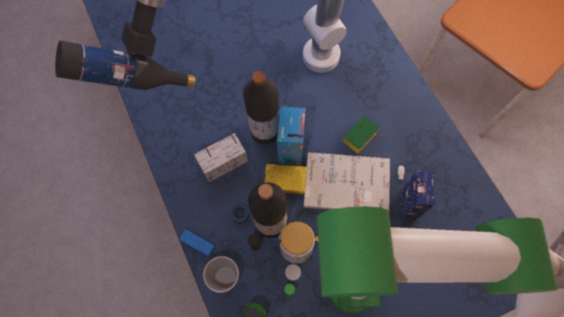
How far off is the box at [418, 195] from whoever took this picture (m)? Somewhere near 1.10 m.
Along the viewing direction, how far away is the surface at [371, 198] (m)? The surface at [371, 198] sits about 1.25 m away.
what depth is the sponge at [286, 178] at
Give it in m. Looks like 1.26 m.
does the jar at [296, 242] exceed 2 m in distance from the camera no
